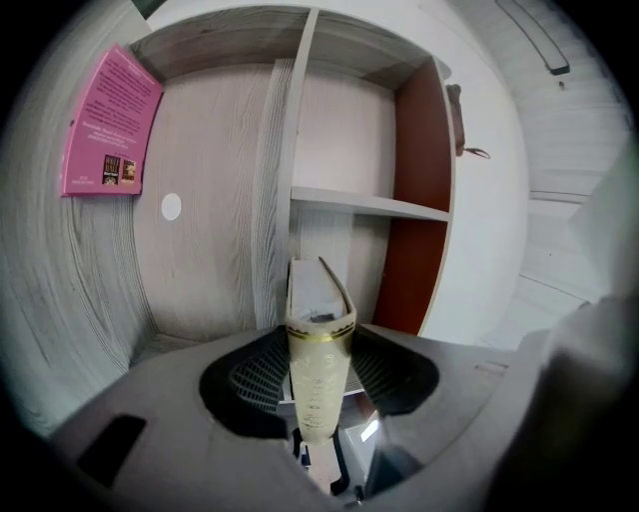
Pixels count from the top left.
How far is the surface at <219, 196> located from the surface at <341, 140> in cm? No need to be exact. 24 centimeters
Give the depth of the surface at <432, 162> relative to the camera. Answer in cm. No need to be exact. 18 centimeters
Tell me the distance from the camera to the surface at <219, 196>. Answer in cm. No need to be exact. 22 centimeters
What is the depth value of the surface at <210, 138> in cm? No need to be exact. 19 centimeters
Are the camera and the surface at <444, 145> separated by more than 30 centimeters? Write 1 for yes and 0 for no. 0
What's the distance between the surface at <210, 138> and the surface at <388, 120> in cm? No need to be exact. 35 centimeters
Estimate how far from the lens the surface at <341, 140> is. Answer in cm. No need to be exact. 24 centimeters
